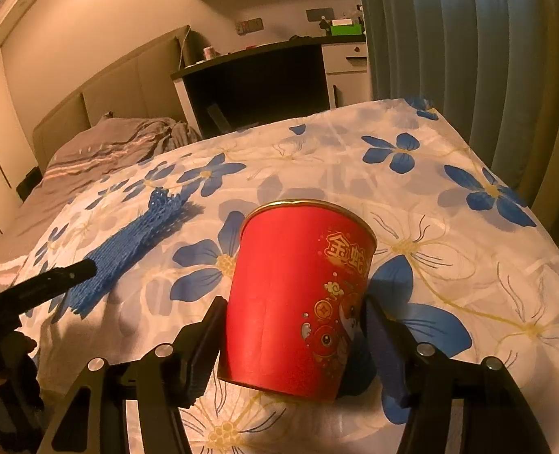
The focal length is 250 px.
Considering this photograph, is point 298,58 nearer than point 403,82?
No

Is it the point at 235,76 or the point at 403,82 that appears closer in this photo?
the point at 403,82

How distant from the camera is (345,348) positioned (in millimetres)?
93

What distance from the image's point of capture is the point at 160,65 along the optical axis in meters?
1.16

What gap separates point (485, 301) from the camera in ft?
0.38

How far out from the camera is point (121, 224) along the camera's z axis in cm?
28.3

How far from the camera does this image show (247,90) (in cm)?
128.2

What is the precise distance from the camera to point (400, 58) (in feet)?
2.01

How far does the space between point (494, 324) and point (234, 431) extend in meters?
0.17

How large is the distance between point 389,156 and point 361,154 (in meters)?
0.03

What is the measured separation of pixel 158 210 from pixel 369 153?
25.0cm

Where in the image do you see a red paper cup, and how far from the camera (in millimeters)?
(299,299), 92 millimeters

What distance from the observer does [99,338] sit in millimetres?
157

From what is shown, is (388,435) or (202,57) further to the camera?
(202,57)

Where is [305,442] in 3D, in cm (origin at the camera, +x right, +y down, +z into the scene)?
(1.1, 10.5, 8.8)

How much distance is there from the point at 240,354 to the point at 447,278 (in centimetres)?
13.8

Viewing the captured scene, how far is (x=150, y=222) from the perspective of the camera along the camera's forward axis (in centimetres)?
24.7

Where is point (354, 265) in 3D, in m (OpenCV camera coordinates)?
(0.033, 0.017, 0.105)
